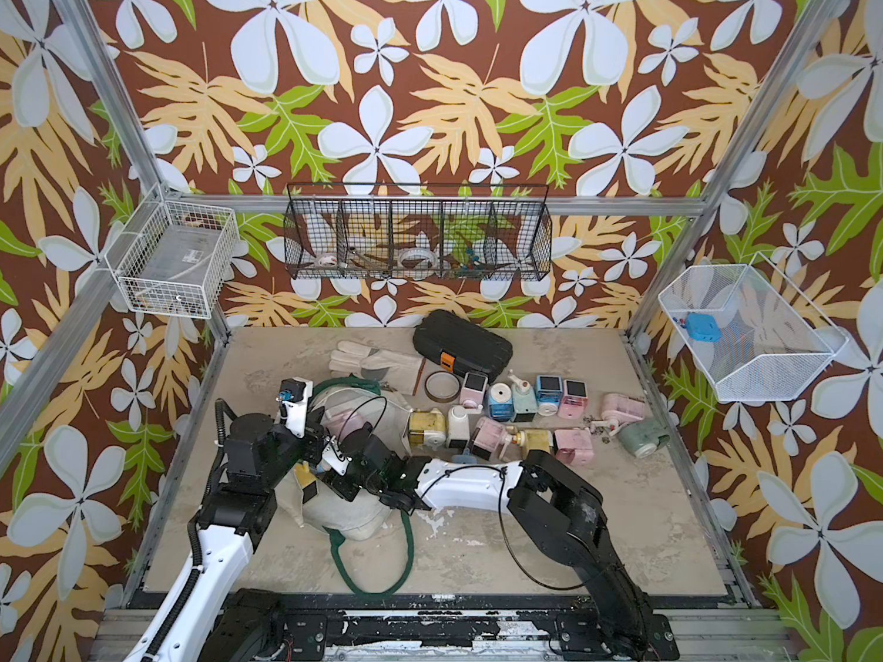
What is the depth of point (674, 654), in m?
0.740
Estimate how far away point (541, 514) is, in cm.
52.3
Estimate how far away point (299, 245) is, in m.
1.013
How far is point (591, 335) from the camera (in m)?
1.247
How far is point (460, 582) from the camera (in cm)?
82.1
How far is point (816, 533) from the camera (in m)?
0.703
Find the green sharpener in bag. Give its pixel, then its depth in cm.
(643, 437), 96.1 cm
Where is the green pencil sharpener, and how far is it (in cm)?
(524, 410), 100.0 cm
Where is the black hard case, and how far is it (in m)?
(459, 344), 1.129 m
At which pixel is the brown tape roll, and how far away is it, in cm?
(441, 386), 111.1 cm
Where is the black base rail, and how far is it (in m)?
(375, 626), 0.774 m
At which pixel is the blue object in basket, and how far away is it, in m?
(699, 326), 0.876 m
